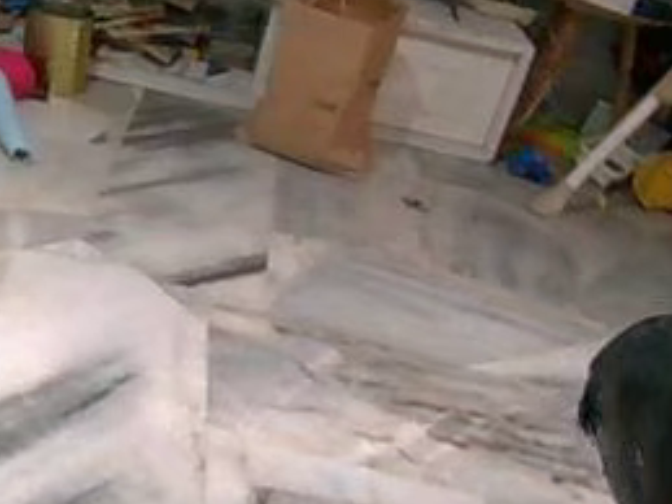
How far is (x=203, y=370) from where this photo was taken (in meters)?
1.473

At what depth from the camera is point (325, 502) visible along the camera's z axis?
130.7 centimetres

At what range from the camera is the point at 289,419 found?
143.4cm

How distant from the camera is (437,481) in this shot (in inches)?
55.55

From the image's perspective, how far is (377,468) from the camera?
4.577 ft

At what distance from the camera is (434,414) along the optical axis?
154.8 centimetres

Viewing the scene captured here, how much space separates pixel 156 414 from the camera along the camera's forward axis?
1363mm

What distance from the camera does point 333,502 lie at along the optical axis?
4.305 feet
